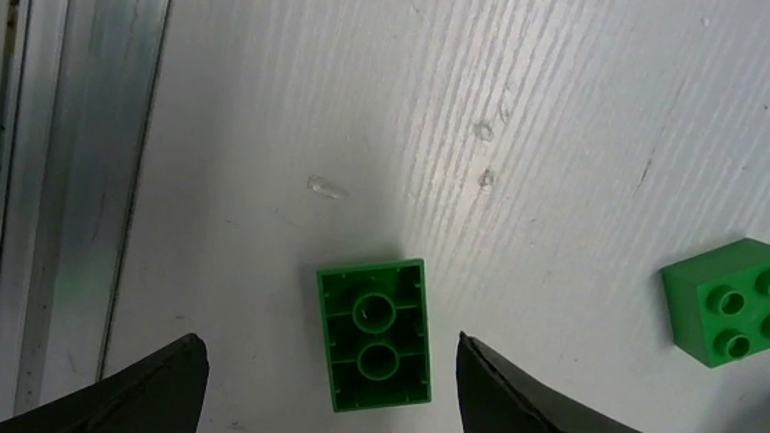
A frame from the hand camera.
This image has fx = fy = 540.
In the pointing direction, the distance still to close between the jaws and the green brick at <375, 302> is 2 centimeters.
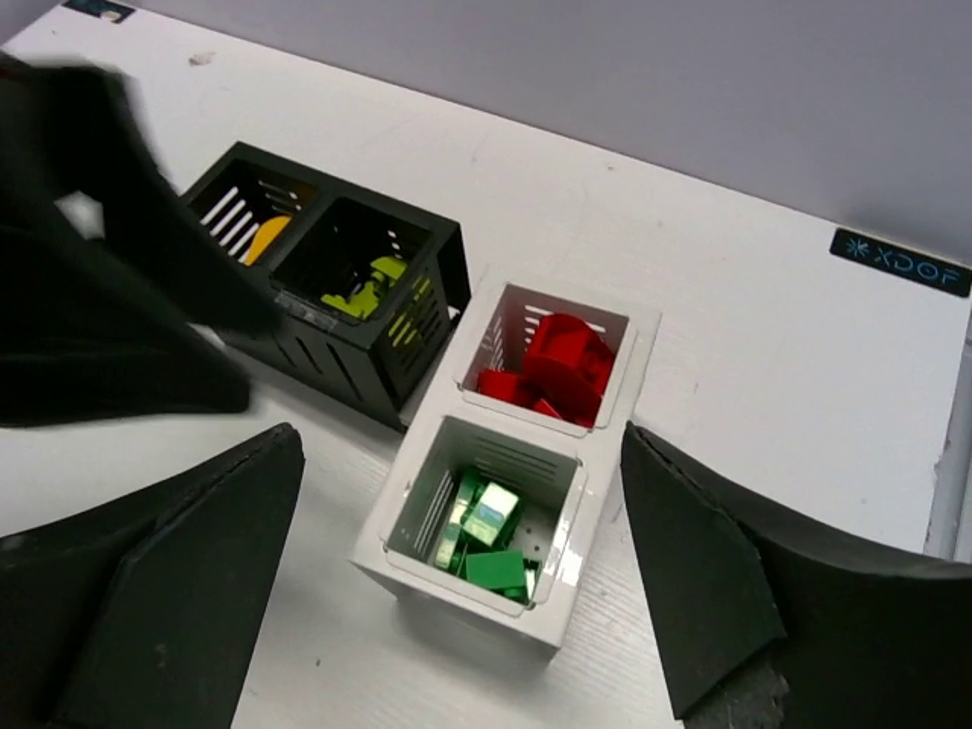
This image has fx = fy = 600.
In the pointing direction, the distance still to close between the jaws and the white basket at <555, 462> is 8 centimeters.
